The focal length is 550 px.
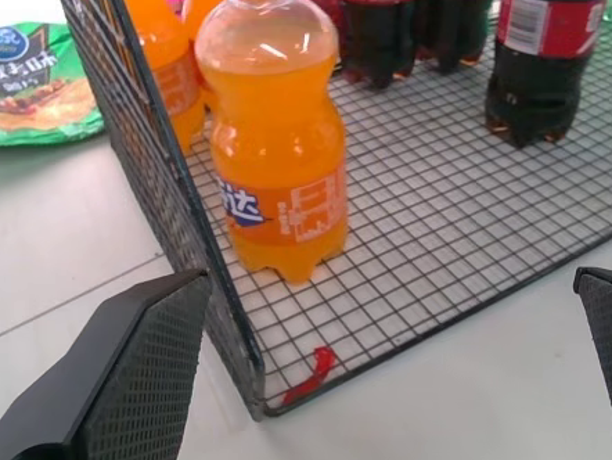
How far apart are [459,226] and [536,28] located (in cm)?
12.2

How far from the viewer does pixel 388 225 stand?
30.9cm

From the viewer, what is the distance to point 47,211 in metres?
0.343

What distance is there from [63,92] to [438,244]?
1.029ft

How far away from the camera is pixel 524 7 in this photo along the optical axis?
299 millimetres

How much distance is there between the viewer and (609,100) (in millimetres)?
394

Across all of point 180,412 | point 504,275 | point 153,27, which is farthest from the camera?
point 153,27

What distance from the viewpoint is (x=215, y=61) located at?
8.09 inches

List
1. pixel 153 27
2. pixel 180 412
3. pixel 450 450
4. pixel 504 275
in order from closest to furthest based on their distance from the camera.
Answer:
pixel 180 412, pixel 450 450, pixel 504 275, pixel 153 27

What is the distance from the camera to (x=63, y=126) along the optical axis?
0.395 meters

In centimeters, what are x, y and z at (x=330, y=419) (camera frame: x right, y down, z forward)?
(1.0, 7.8, 22.2)

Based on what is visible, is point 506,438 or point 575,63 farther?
point 575,63

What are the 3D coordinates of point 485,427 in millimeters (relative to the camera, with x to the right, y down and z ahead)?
(72, 80, 212)

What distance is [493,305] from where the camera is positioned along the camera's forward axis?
25.9 centimetres

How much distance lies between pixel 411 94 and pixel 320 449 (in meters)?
0.289

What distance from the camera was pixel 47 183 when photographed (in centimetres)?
36.5

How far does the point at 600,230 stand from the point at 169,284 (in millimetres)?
272

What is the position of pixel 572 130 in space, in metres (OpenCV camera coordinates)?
(0.187, -0.069, 0.367)

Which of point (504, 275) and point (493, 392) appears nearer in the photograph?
point (493, 392)

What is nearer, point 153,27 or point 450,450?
point 450,450

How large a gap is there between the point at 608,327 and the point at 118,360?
3.09 inches

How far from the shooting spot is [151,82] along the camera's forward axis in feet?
0.494

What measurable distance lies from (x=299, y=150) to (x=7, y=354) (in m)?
0.171
